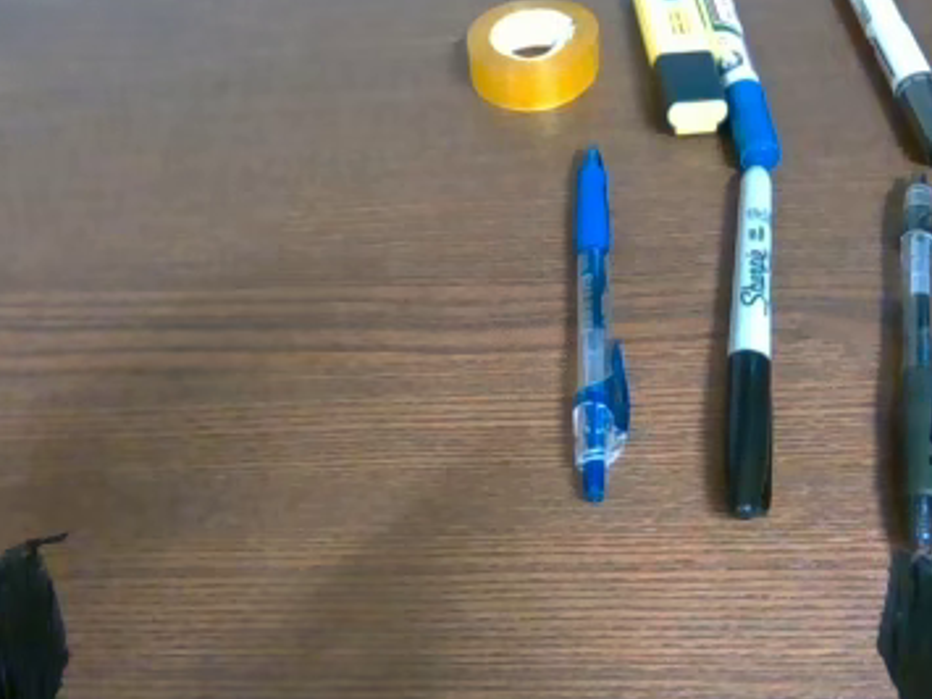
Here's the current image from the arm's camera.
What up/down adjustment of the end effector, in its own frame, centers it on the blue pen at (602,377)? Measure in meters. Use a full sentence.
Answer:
For the arm to point straight at the blue pen at (602,377), its up/down shift in gripper coordinates is 0.059 meters down.
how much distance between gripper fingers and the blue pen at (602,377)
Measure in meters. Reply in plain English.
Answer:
Straight-line range from the fingertips to the blue pen at (602,377): 0.161 meters.
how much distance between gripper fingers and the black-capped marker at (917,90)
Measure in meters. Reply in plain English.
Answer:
Straight-line range from the fingertips to the black-capped marker at (917,90): 0.297 meters.
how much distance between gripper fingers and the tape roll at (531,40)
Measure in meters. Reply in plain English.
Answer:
Straight-line range from the fingertips to the tape roll at (531,40): 0.294 meters.
